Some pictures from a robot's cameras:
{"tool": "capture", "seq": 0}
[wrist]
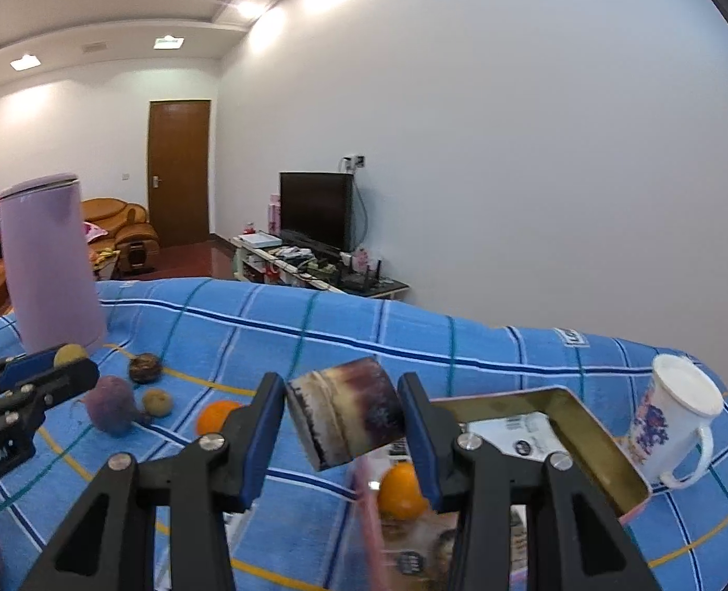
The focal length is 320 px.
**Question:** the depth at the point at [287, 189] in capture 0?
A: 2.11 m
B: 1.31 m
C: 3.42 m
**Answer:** A

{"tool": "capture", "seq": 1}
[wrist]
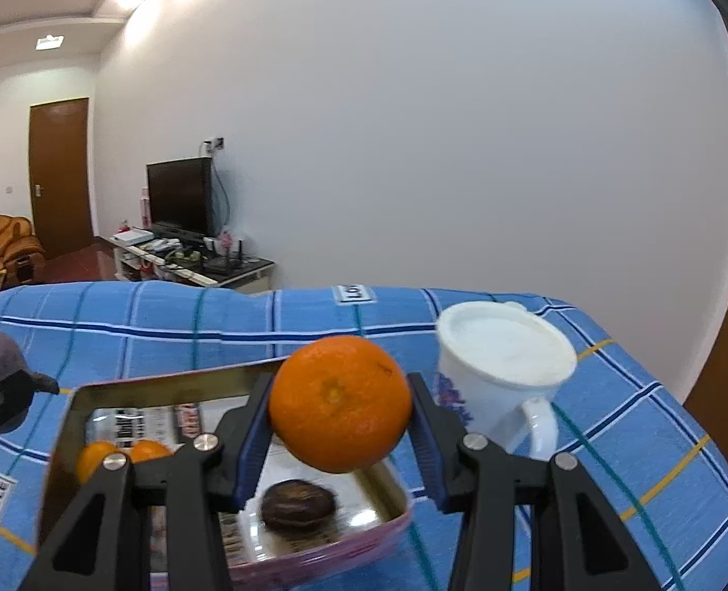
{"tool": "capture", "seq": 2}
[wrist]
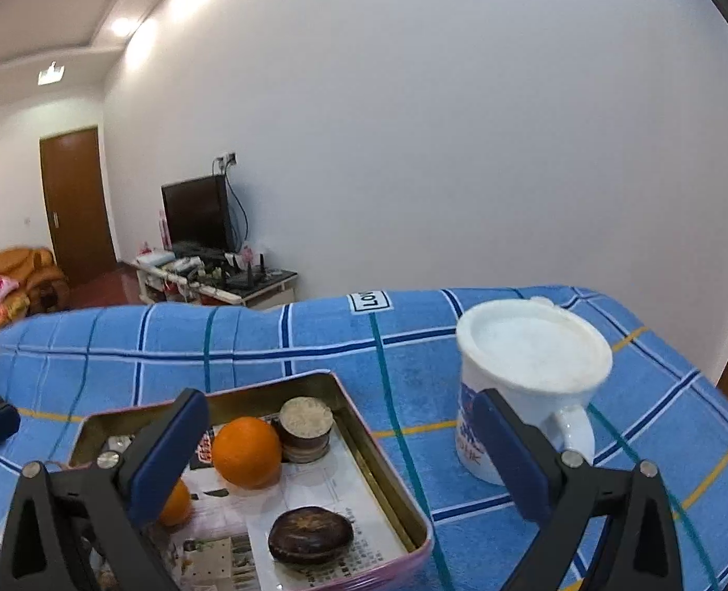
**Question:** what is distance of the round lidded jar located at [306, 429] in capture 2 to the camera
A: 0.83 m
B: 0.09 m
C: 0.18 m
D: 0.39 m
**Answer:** C

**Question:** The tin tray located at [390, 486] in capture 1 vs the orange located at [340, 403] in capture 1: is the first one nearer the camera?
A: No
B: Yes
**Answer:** A

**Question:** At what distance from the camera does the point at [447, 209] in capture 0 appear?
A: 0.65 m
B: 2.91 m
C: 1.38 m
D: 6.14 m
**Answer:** C

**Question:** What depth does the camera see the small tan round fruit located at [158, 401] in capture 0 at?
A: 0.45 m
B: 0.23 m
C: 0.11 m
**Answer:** B

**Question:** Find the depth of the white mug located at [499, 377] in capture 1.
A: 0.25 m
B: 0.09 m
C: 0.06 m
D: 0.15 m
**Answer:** D

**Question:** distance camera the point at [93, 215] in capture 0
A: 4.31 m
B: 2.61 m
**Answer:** B

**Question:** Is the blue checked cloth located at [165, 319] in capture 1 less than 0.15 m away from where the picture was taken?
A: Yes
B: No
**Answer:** B

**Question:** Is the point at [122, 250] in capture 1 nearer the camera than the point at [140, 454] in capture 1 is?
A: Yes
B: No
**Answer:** B

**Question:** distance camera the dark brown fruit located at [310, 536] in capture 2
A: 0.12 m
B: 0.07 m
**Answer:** A

